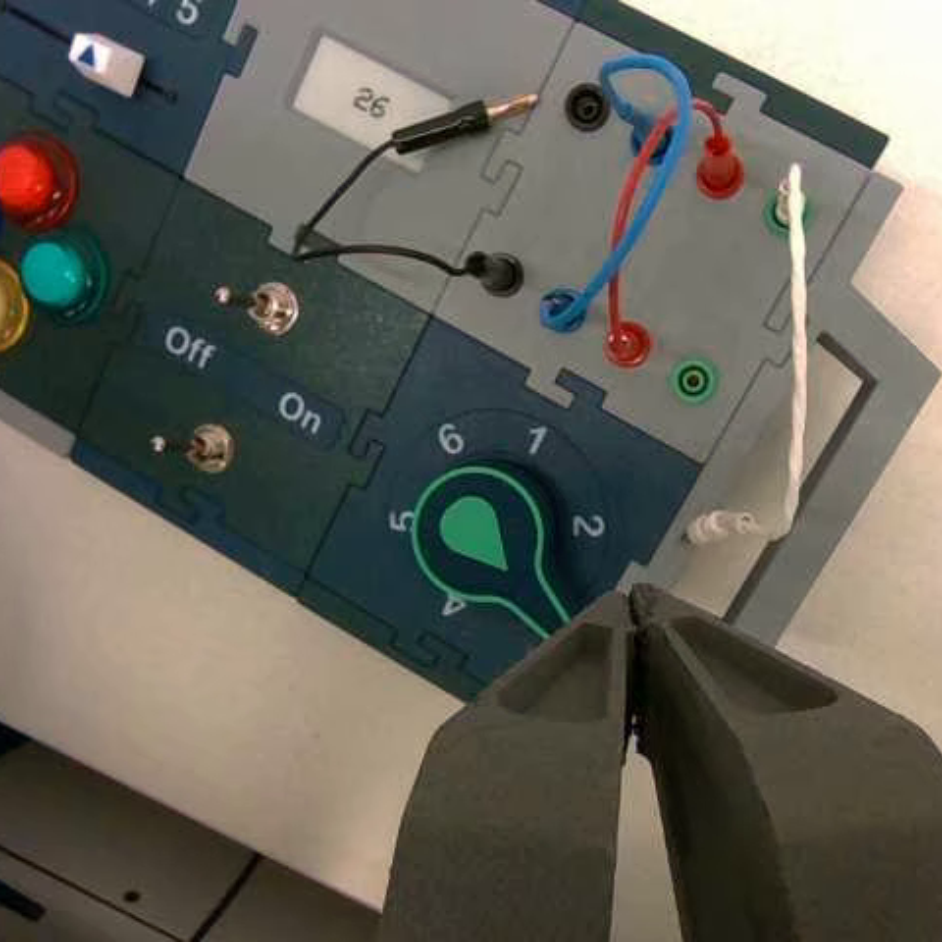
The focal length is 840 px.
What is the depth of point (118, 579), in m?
0.387
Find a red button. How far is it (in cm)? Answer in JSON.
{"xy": [34, 167], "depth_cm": 28.3}
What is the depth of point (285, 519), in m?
0.291
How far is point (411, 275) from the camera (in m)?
0.273
